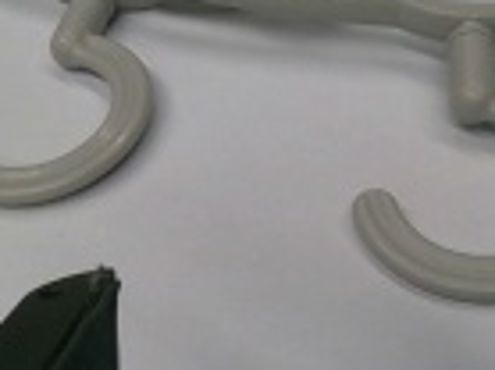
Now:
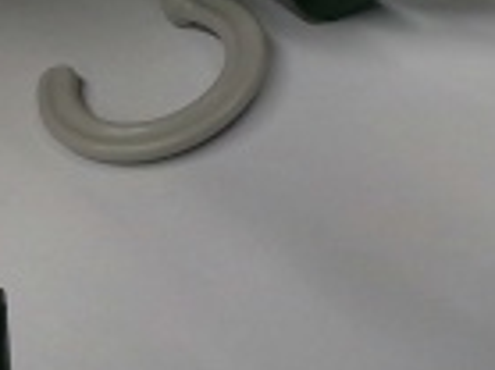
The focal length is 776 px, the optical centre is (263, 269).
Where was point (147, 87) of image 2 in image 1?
[37, 130]
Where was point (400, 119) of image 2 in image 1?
[274, 156]
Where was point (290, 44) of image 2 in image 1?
[173, 86]
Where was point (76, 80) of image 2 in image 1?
out of view
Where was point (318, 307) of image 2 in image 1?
[196, 337]
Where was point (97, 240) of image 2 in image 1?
out of view
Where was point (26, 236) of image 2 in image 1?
out of view
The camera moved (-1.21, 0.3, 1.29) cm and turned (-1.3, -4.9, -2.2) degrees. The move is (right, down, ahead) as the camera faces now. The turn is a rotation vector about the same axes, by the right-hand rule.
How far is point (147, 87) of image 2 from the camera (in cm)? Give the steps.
In image 1: (37, 130)
Lens distortion: small
With the camera's turn undone = (37, 130) rotated by (1.3, 4.9, 2.2) degrees = (112, 108)
Disparity in x = 112 - 147 = -35 px
Pixels from centre = 112 - 263 = -151 px
Depth = (focal length · move right - pixels from centre · move ahead) / disparity = (776 · (-1.21) - (-151) · 1.29) / (-35) = (-938.96 - (-194.79)) / (-35) = -744.17 / (-35) = 21.3 cm
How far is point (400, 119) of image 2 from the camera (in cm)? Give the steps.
In image 1: (274, 156)
Lens distortion: small
With the camera's turn undone = (274, 156) rotated by (1.3, 4.9, 2.2) degrees = (345, 139)
Disparity in x = 345 - 400 = -55 px
Pixels from centre = 345 - 263 = 82 px
Depth = (focal length · move right - pixels from centre · move ahead) / disparity = (776 · (-1.21) - 82 · 1.29) / (-55) = (-938.96 - 105.78) / (-55) = -1044.74 / (-55) = 19.0 cm
